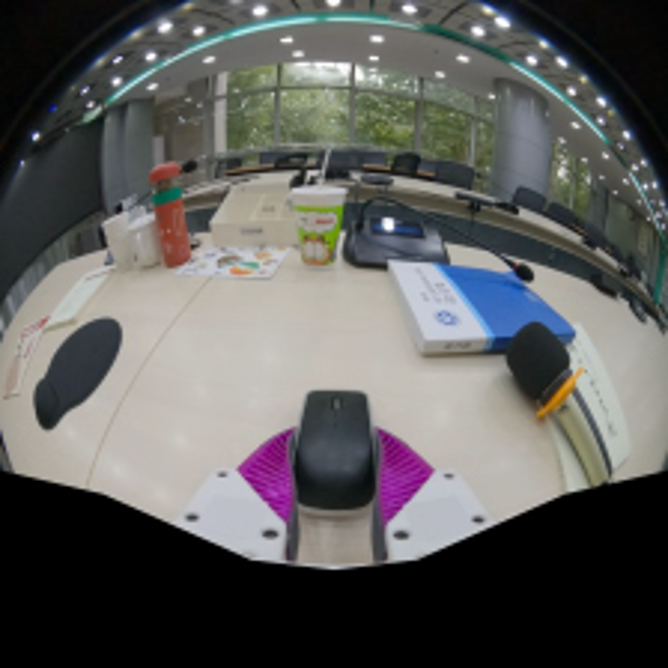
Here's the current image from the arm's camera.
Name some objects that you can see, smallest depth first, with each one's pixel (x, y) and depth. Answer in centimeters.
- blue and white book: [451, 311]; 31.1 cm
- red bottle: [165, 186]; 35.7 cm
- green and white cup: [317, 210]; 36.6 cm
- black microphone: [520, 269]; 38.2 cm
- colorful sticker sheet: [246, 260]; 46.5 cm
- beige box: [254, 213]; 51.7 cm
- black microphone: [475, 204]; 129.4 cm

